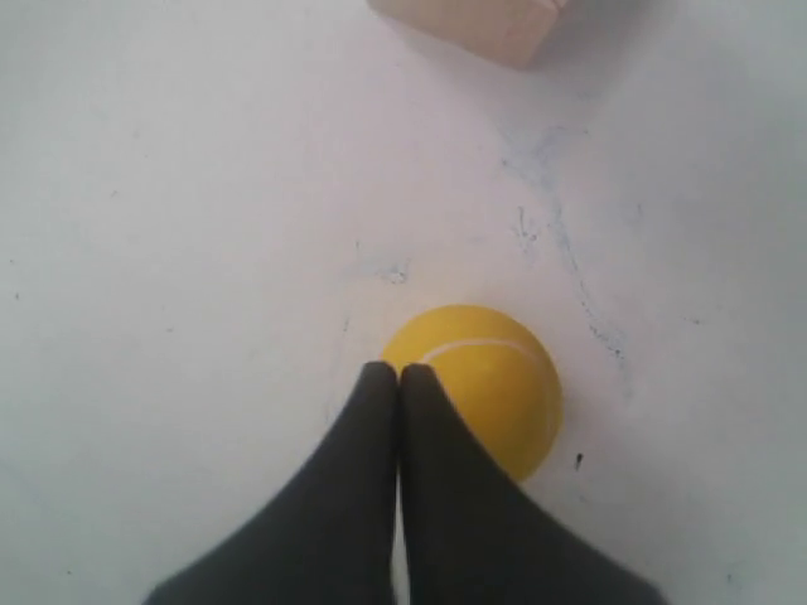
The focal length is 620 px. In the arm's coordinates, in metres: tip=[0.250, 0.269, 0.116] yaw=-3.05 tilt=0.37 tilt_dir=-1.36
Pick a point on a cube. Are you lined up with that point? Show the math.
Cube: pixel (487, 27)
Where the gripper would land: (407, 367)
Error right in the image: about 0.024 m
Error up in the image: about 0.114 m
Image right, in the arm's axes = (cos(yaw), sin(yaw)) = (cos(-3.05), sin(-3.05)) = (-0.996, -0.091)
Image up, in the arm's axes = (-sin(yaw), cos(yaw)) = (0.091, -0.996)
Move = error right * image right + error up * image up = 0.024 * (-0.996, -0.091) + 0.114 * (0.091, -0.996) = (-0.014, -0.116) m
Goal = tip + move = (0.250, 0.269) + (-0.014, -0.116) = (0.236, 0.153) m
Length of the move = sqrt((-0.014)^2 + (-0.116)^2) = 0.117 m
Lined up (within 0.02 m)? 0.117 >= 0.02, so no
